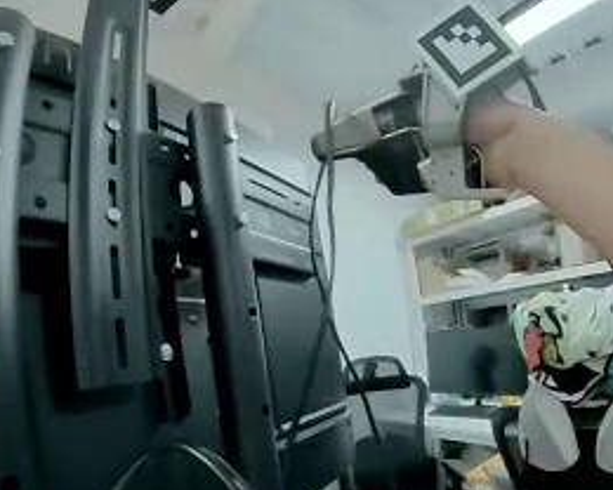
**Question:** How far off is point (55,420) from whoever took this picture (mm)?
**Answer:** 222

**Question:** the spot seen at (161,462) further than 600 mm from cam
Answer yes or no.
**Answer:** no

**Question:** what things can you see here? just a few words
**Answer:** tv mount, cables, gripper, arm, marker, shelves, monitor, chair, colorful cloth

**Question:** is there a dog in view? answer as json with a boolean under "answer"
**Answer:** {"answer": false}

**Question:** Work out how far point (472,413) is from the camera's viewpoint. Answer in mm.
**Answer:** 1743

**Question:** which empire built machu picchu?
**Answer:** machu picchu was built by the inca empire in the 15th century.

**Question:** I wonder if point (220,229) is further away from the camera than point (300,170). Answer yes or no.
**Answer:** no

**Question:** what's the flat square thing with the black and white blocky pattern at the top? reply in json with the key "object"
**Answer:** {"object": "fiducial marker"}

